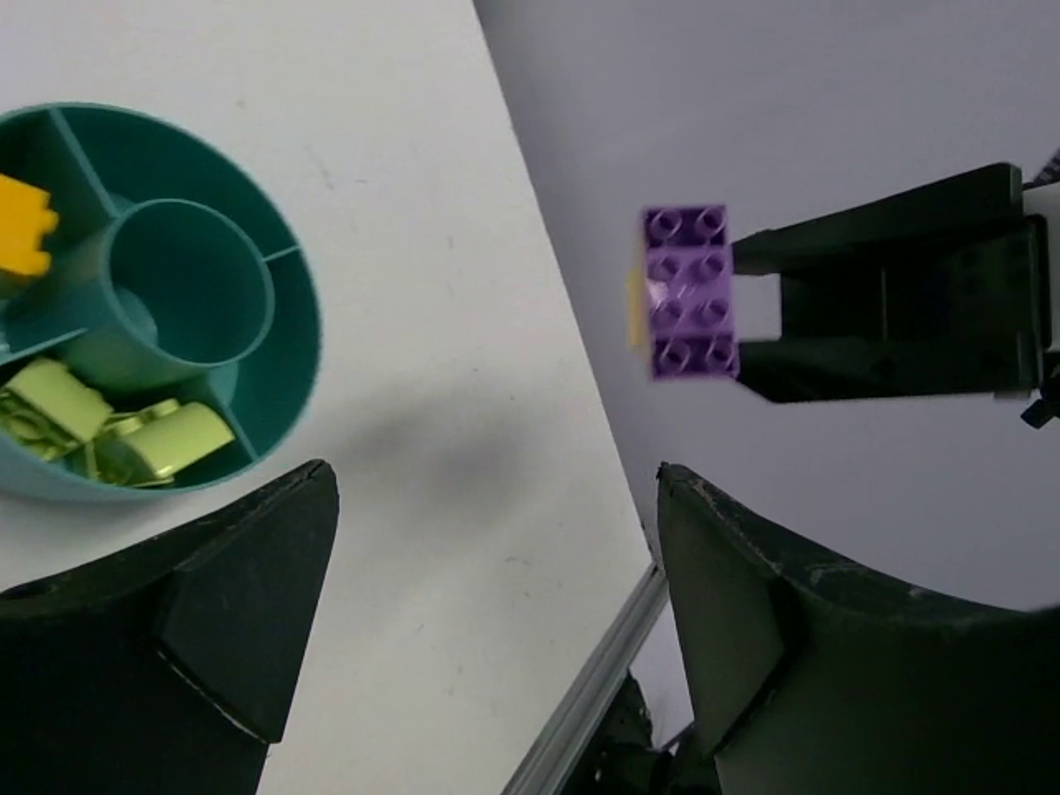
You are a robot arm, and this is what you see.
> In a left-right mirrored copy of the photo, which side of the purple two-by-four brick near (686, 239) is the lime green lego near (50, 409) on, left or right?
right
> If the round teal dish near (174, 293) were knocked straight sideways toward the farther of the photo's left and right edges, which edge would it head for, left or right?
right
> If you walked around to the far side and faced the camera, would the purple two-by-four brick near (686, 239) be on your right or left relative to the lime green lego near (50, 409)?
left
